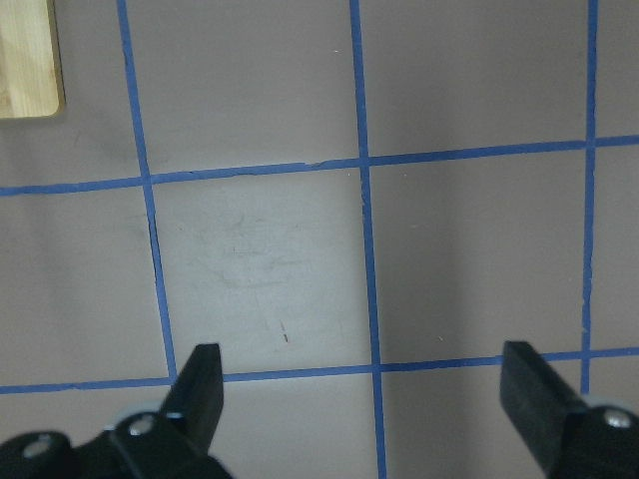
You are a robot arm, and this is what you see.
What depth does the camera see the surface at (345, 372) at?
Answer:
54.9 cm
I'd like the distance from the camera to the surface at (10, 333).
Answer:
55.1 cm
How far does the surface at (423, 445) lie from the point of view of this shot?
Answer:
56.3 cm
